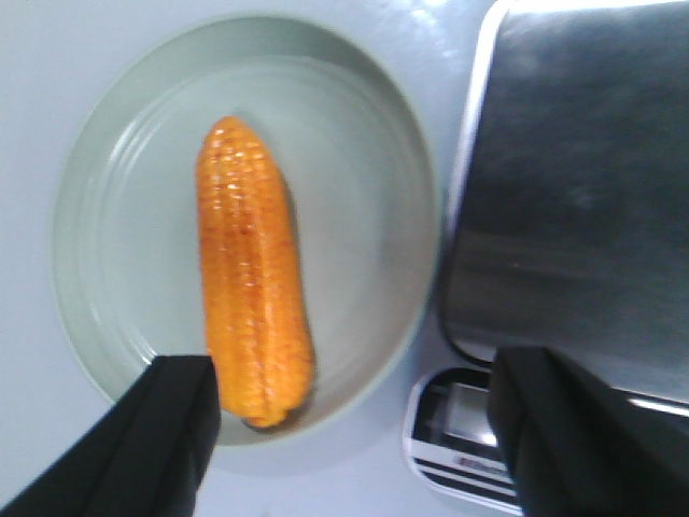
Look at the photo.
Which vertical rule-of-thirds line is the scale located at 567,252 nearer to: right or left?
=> right
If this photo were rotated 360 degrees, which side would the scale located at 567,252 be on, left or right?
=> right
